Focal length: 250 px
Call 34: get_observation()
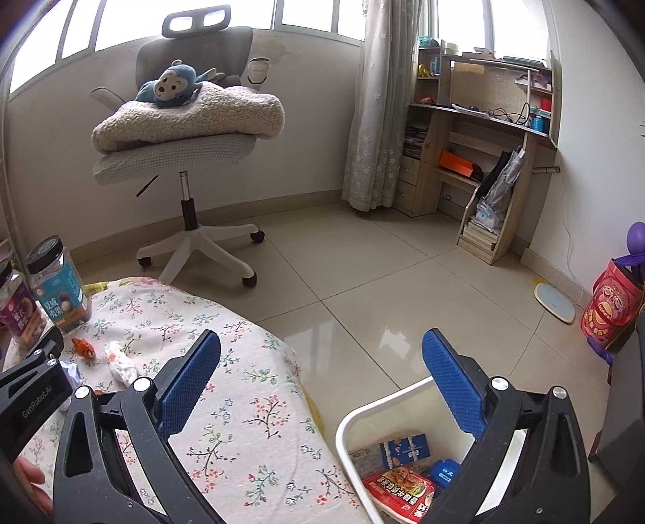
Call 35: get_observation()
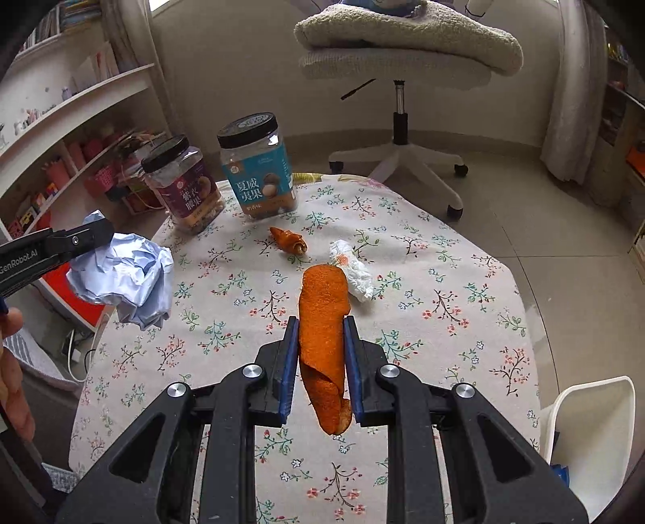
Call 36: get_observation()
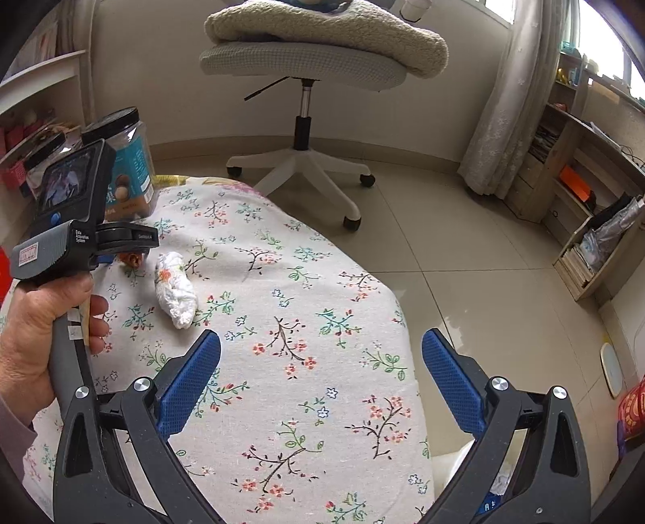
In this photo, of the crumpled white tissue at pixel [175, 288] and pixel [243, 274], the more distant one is pixel [243, 274].
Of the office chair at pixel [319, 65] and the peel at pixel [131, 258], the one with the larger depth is the office chair.
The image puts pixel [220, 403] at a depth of 162 mm.
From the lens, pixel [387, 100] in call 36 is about 973 mm away.
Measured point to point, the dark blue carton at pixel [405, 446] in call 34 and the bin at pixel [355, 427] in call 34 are 170 mm apart.
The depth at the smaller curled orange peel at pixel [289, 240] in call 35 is 329 mm.
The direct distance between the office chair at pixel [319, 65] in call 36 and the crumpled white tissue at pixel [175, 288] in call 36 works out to 476 mm.
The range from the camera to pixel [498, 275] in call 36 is 719 mm.
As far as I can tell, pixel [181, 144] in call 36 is 980 mm from the camera.
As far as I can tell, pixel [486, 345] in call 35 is 214 mm from the camera.
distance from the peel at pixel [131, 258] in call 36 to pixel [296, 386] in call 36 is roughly 230 mm
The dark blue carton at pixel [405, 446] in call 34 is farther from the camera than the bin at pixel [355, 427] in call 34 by 72 mm.
